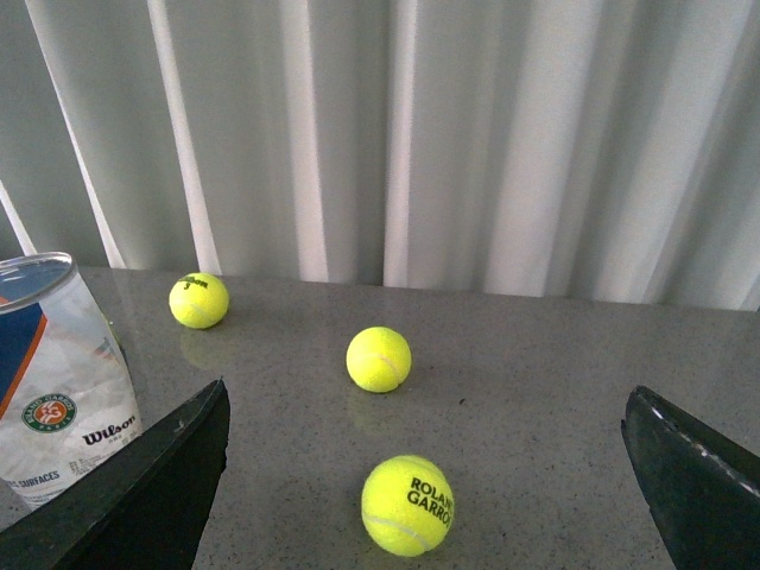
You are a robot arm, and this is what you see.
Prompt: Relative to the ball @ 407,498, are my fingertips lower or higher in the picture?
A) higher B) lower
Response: A

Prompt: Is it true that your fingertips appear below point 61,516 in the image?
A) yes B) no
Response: B

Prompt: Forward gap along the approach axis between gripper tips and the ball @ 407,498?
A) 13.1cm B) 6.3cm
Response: A

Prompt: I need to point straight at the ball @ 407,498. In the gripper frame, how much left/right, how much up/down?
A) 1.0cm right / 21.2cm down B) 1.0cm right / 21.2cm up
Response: A

